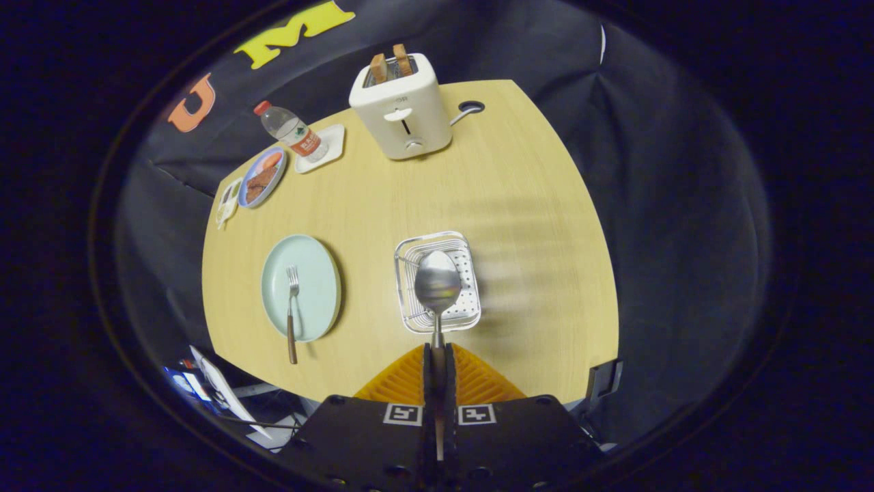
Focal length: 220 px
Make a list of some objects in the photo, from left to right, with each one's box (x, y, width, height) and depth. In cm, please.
1. light green plate: [261, 234, 80, 108], 31.5 cm
2. white square tray: [291, 124, 54, 50], 41.7 cm
3. white toaster: [349, 53, 103, 107], 24.0 cm

